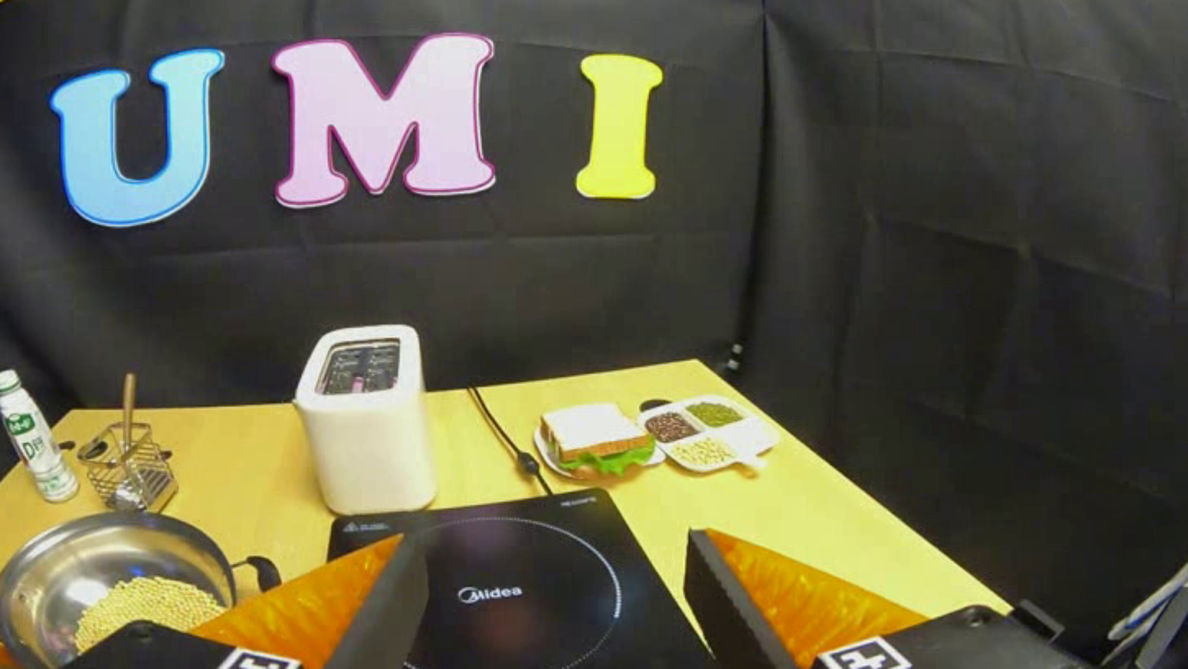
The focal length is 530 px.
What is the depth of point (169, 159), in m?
0.652
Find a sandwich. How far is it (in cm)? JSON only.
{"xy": [600, 441], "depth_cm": 56.3}
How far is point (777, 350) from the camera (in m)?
1.049
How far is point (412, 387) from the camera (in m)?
0.495
